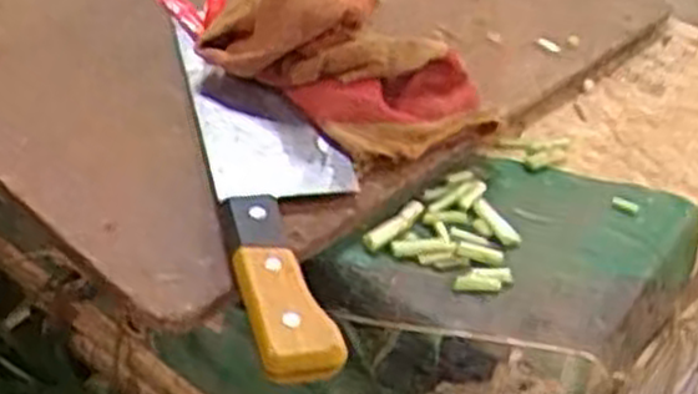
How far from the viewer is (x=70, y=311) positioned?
586 millimetres

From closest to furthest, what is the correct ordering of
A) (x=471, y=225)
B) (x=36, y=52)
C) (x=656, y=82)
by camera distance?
(x=471, y=225) → (x=36, y=52) → (x=656, y=82)

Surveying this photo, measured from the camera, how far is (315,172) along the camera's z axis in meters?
0.453

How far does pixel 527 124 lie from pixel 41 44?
26.9 cm

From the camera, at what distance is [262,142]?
465 mm

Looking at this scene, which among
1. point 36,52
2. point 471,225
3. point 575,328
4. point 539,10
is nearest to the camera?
point 575,328

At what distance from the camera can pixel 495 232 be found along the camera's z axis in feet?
1.527

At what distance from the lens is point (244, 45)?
48.2 centimetres

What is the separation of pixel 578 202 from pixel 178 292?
21.2 centimetres

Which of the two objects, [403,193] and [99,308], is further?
[99,308]

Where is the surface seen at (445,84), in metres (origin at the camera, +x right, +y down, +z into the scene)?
(0.050, -0.058, 0.503)

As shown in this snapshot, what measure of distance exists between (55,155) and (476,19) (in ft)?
0.866

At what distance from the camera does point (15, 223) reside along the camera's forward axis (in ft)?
1.922

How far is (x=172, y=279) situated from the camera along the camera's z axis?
0.399m

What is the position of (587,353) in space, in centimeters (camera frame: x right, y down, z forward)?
(10.2, 6.7, 41.7)

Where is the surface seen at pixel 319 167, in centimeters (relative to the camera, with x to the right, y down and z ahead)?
(-1.4, -1.4, 45.6)

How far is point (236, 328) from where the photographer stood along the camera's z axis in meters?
0.515

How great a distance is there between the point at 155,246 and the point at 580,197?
0.218 m

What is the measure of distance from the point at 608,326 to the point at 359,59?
175 millimetres

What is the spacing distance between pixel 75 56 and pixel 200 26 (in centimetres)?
7.0

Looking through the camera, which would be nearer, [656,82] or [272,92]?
[272,92]

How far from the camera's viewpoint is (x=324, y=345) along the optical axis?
0.361 m

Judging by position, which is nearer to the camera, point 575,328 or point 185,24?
point 575,328
